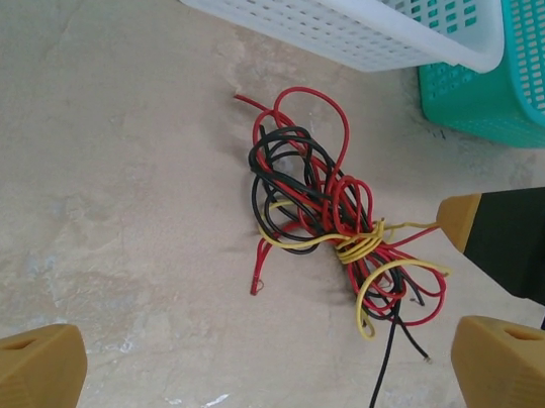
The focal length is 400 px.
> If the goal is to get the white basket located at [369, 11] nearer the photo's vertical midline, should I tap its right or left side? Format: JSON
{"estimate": "right"}
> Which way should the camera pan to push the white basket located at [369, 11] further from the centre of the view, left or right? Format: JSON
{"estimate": "left"}
